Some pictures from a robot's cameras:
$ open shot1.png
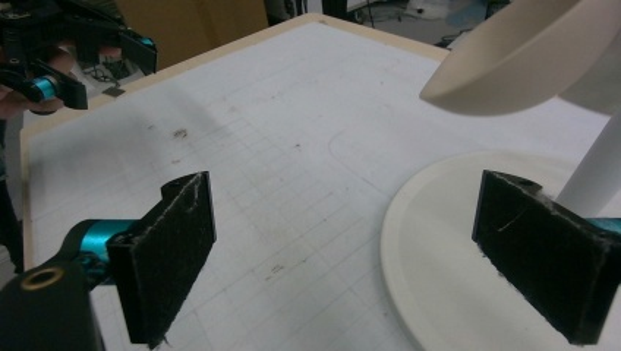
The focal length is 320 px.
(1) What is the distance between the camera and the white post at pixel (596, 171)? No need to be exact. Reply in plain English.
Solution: The white post at pixel (596, 171) is at a depth of 149mm.
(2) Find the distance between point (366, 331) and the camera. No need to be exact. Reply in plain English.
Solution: The z-distance from the camera to point (366, 331) is 198mm.
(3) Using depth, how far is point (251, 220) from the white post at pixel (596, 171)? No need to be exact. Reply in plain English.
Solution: The distance from point (251, 220) to the white post at pixel (596, 171) is 230mm.
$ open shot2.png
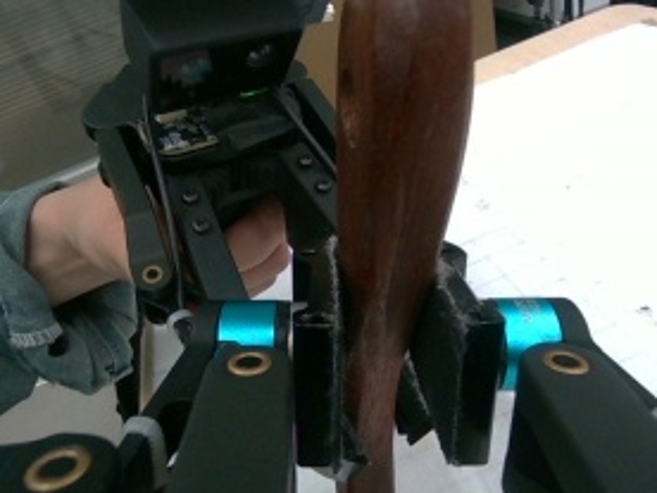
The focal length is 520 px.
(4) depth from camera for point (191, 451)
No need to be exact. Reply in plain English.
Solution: The distance from the camera to point (191, 451) comes out to 52mm.
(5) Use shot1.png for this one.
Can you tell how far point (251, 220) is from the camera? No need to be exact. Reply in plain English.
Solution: Point (251, 220) is at a depth of 277mm.
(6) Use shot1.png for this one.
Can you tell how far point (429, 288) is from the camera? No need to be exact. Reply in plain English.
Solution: The z-distance from the camera to point (429, 288) is 201mm.
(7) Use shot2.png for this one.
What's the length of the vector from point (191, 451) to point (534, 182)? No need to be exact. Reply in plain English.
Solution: The direct distance between point (191, 451) and point (534, 182) works out to 351mm.
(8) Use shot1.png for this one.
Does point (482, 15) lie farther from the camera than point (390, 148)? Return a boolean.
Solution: True
